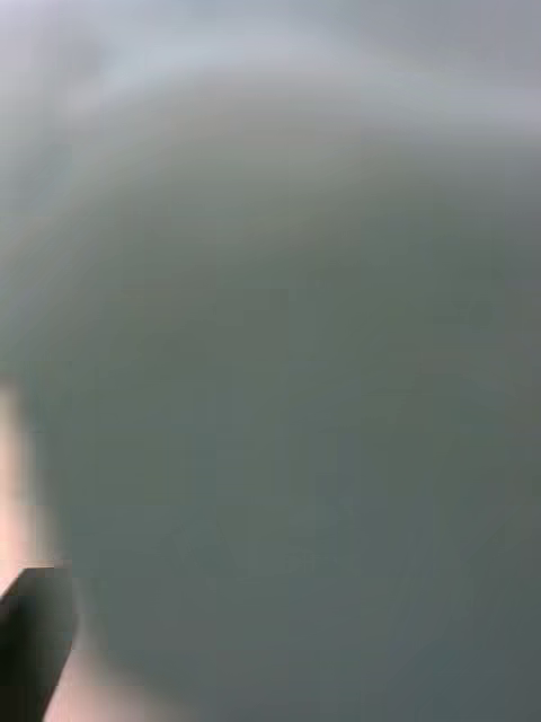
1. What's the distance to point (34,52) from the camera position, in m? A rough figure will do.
That's 0.11 m.
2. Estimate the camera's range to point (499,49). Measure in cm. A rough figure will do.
12 cm from the camera.
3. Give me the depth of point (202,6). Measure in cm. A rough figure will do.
The depth is 11 cm.
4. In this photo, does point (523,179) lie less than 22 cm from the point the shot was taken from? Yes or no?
yes
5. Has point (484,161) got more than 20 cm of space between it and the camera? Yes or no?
no
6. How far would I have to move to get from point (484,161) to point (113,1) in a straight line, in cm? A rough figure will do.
Looks like 11 cm.
